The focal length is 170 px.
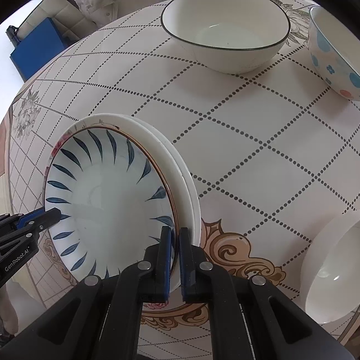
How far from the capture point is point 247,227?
0.150 meters

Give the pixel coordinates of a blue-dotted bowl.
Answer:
(346, 58)

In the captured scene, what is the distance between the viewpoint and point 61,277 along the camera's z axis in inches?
9.58

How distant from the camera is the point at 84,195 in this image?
171 mm

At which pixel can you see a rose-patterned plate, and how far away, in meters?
(183, 180), 0.117 meters

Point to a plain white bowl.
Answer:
(346,274)

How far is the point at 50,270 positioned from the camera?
10.09 inches

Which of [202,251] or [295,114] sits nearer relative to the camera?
[202,251]

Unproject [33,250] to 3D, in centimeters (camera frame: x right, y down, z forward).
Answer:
(-13.0, 6.1, 10.0)

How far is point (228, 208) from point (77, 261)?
19.0cm

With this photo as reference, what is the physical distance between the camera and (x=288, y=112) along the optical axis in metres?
0.133

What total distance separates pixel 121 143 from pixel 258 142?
0.405 ft

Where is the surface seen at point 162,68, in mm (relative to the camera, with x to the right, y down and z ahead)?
(-19, -129, 166)

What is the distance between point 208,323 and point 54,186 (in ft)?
0.868

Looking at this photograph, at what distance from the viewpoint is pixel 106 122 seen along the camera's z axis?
0.441 ft

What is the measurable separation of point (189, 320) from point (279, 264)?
13.6 centimetres

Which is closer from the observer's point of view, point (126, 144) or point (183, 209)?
point (183, 209)

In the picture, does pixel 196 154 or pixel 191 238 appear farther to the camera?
pixel 196 154

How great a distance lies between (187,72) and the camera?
0.159 m

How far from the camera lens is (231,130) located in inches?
5.93
